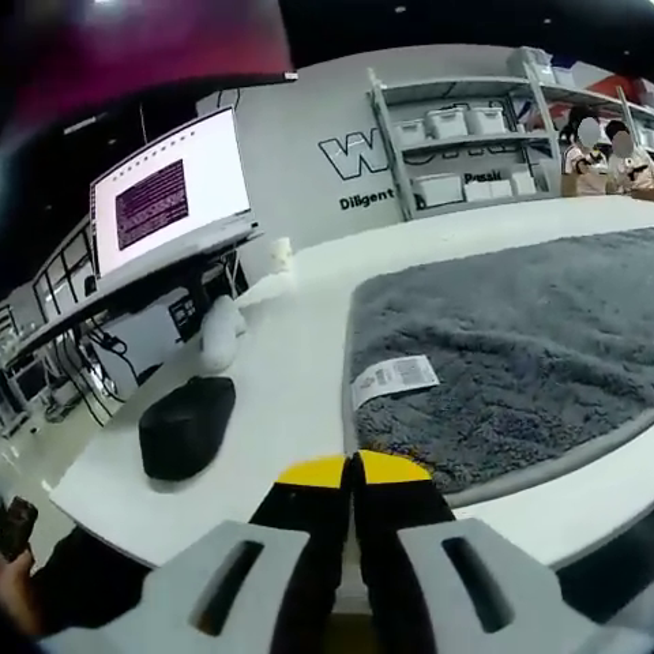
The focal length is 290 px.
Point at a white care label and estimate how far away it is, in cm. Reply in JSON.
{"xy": [393, 380], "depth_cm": 16.6}
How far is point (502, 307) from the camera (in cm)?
21.6
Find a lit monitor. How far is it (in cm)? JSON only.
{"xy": [173, 191], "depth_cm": 38.4}
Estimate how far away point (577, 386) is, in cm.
11.2
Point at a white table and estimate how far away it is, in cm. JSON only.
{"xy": [274, 383], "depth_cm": 21.6}
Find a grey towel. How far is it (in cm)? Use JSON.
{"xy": [548, 349], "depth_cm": 14.5}
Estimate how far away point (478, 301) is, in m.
0.237
